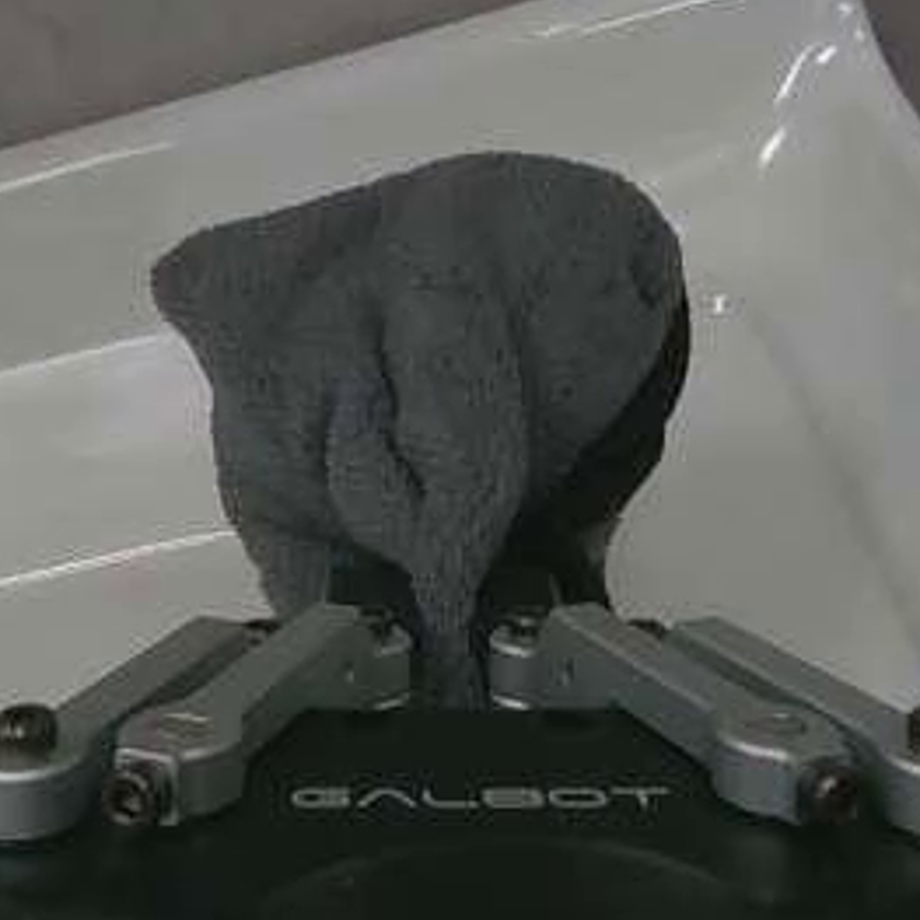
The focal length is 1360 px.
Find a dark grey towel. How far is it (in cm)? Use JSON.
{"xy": [418, 344], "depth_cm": 19.8}
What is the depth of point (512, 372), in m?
0.197
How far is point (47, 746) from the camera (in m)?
0.127
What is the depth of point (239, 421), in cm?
20.2
